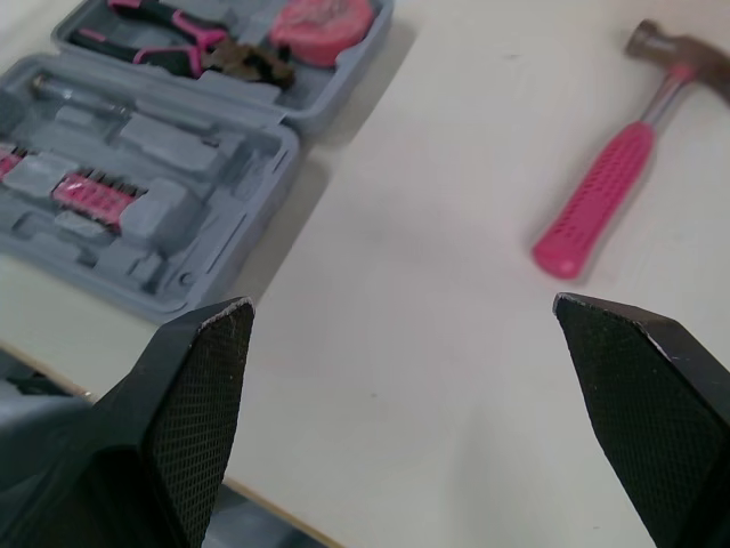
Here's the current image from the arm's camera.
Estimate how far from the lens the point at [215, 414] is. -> Around 76mm.
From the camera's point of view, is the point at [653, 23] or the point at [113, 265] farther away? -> The point at [653, 23].
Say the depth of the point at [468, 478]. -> Around 172mm.
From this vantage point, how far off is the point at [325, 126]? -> Around 250mm.
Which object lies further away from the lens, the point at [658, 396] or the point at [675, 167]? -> The point at [675, 167].
